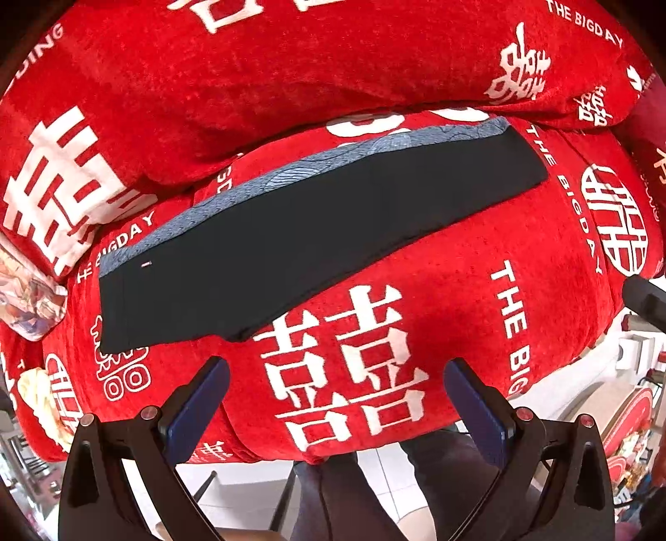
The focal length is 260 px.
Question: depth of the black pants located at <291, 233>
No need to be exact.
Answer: 34 centimeters

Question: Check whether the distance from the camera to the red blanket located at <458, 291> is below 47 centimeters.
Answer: yes

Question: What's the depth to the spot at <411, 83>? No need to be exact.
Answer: 29 centimeters

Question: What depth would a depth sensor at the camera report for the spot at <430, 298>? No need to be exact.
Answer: 32 centimeters

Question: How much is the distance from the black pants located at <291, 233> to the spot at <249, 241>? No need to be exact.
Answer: 6 centimeters

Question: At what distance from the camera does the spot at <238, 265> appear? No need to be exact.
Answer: 34 centimeters

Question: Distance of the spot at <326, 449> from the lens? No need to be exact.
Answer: 33 centimeters

